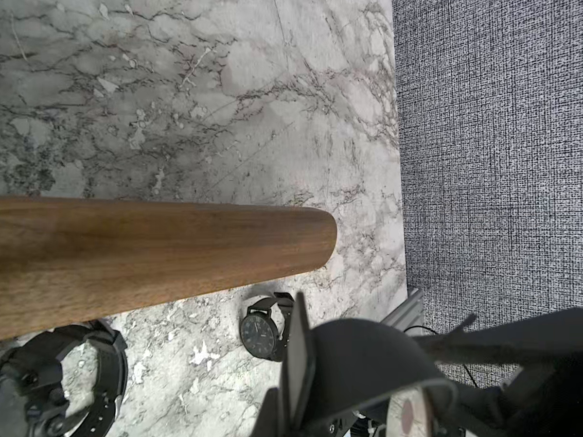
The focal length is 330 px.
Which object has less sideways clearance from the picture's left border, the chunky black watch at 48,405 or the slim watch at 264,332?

The chunky black watch.

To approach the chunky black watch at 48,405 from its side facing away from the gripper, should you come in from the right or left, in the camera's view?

Left.

